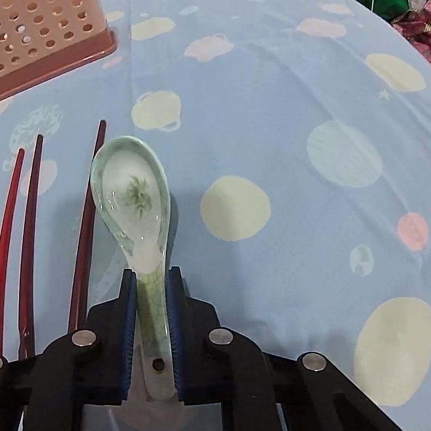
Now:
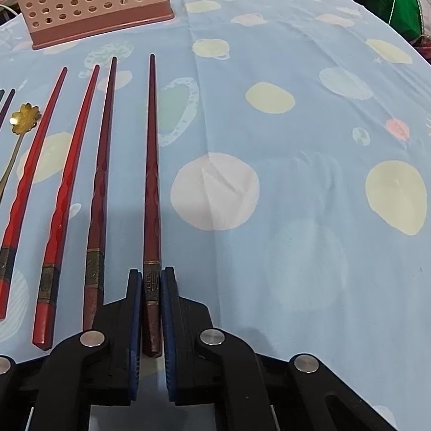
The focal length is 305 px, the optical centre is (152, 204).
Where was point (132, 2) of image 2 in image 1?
[61, 42]
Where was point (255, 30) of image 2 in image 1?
[216, 66]
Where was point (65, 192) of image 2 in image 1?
out of view
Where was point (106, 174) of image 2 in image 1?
[31, 345]
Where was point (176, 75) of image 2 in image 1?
hidden
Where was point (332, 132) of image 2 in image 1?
[320, 265]
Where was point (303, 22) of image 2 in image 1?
[280, 40]
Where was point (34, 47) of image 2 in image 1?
out of view
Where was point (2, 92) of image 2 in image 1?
out of view
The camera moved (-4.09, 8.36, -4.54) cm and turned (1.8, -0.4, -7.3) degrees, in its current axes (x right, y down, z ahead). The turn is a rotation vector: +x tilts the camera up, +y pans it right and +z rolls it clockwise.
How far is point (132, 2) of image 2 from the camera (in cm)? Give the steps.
In image 1: (61, 42)
Lens distortion: too large to triangulate
Depth by eye: about 30.1 cm
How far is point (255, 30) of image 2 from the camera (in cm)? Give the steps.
In image 1: (216, 66)
Lens distortion: too large to triangulate
Depth by eye: about 25.4 cm
